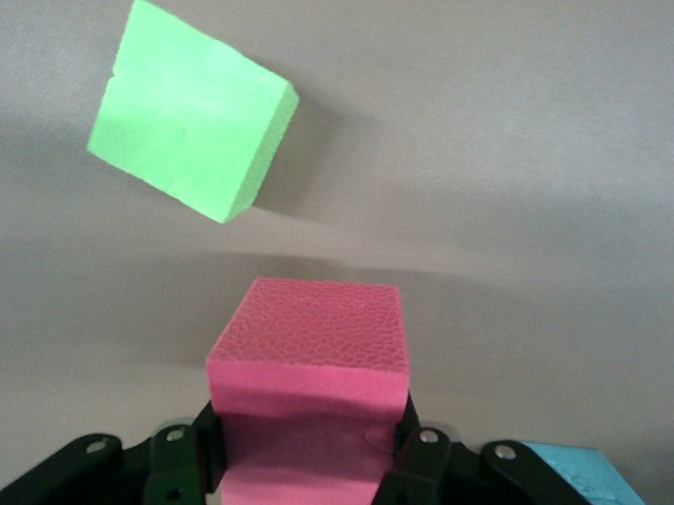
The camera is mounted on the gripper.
Of the point at x=596, y=385 and the point at x=344, y=122, which is a longer way from the camera? Return JSON.
Answer: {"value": "point at x=596, y=385"}
Of the point at x=221, y=16 and the deep pink cube seen at x=308, y=363, which is a longer way from the camera? Return JSON.
Answer: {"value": "point at x=221, y=16"}
Of the point at x=403, y=43 and the point at x=657, y=294, which is a longer way from the camera? Return JSON.
Answer: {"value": "point at x=657, y=294"}
What's the camera depth reading for the point at x=45, y=390 (m)? Return JSON.
Answer: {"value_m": 0.247}
What's the z-distance of the point at x=573, y=374 from the camera (m)? Return JSON.
Answer: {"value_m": 0.248}
